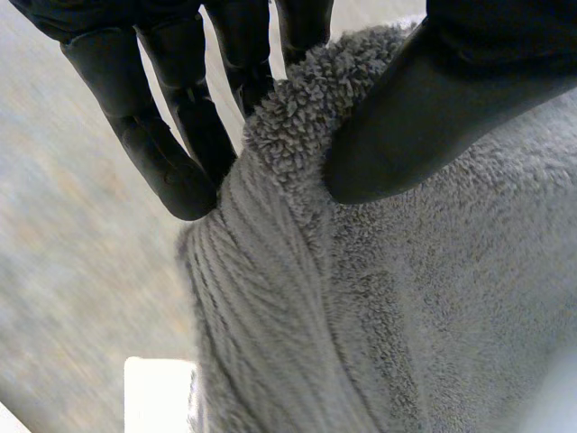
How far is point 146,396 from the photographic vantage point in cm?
59.3

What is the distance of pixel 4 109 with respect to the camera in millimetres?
530

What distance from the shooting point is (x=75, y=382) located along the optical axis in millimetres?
563

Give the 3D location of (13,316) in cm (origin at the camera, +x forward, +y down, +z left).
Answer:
(53.8, 14.8, 42.2)

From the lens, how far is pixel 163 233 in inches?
23.70

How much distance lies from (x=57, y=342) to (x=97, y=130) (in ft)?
1.129

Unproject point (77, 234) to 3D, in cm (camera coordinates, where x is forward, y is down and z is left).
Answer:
(56.2, 2.5, 33.8)

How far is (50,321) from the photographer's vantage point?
1.811ft

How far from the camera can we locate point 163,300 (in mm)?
602

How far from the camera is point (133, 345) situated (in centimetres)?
58.8

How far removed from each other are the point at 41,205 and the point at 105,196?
0.302 feet

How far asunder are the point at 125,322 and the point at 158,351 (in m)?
0.074

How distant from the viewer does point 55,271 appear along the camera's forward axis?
55.3 centimetres

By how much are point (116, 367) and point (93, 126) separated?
396 mm

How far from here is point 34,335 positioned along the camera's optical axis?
54.6 cm

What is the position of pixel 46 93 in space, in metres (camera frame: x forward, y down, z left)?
(0.545, -0.196, 0.378)

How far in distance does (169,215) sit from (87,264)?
151 millimetres

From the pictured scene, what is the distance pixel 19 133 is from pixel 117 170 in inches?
5.78
